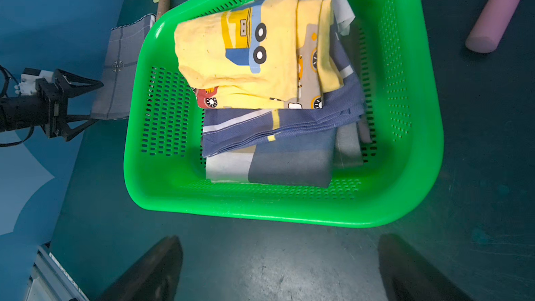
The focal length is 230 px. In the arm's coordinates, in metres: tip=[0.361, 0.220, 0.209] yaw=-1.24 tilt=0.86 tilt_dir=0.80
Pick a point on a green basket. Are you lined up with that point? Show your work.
Green basket: at (375, 193)
Spot straight below the gripper: (334, 228)
Error right in the image ~ 0.033 m
Error up in the image ~ 0.026 m
Image right, in the arm's axes = (cos(yaw), sin(yaw)) = (cos(-1.24), sin(-1.24)) = (0.325, -0.946)
Image up, in the arm's axes = (-sin(yaw), cos(yaw)) = (0.946, 0.325)
Move = error right * image right + error up * image up = 0.033 * (0.325, -0.946) + 0.026 * (0.946, 0.325) = (0.035, -0.023) m
Goal = tip + move = (0.361, 0.220) + (0.035, -0.023) = (0.396, 0.197) m
Distance to move = sqrt(0.035**2 + (-0.023)**2) = 0.042 m
Lined up (within 0.02 m)? 0.042 >= 0.02, so no
